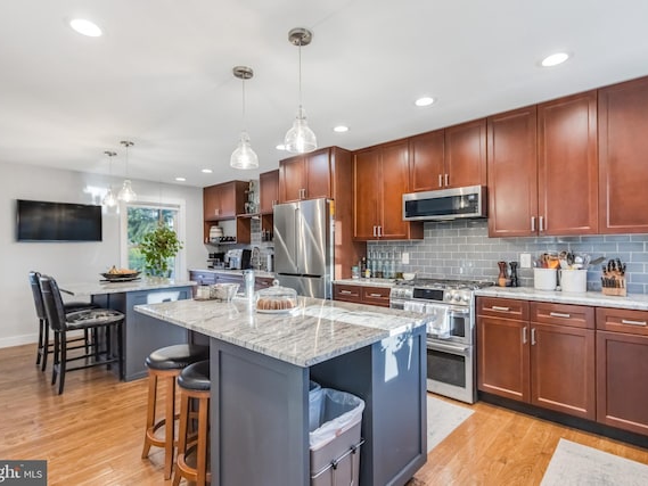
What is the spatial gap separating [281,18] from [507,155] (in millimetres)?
2206

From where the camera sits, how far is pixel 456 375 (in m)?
2.96

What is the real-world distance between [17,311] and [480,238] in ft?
18.9

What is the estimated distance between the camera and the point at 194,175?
5.56 m

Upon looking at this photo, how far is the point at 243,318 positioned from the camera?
1.89 meters

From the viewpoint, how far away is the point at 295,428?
4.31 feet

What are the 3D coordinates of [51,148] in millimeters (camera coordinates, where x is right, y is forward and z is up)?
(-3031, 4026, 1055)

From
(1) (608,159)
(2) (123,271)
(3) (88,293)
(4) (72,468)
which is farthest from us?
(2) (123,271)

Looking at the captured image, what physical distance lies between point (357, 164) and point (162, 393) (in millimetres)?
3066

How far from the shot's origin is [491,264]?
11.1ft

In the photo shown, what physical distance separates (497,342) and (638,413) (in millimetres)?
901

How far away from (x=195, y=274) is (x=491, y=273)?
15.6ft

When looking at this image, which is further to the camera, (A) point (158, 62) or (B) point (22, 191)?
(B) point (22, 191)

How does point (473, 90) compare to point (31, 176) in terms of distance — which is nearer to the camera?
point (473, 90)

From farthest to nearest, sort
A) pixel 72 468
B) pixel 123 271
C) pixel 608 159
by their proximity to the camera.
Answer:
1. pixel 123 271
2. pixel 608 159
3. pixel 72 468

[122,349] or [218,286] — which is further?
[122,349]

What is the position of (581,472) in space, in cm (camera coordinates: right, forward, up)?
(147, 198, -131)

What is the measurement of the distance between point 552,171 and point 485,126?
2.28 feet

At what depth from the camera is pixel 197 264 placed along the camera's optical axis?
21.5ft

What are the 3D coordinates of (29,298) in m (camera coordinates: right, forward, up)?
(-3.92, 4.81, -0.74)

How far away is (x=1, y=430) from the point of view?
2527 mm

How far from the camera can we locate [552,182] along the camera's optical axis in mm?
2763

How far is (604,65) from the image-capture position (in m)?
2.20
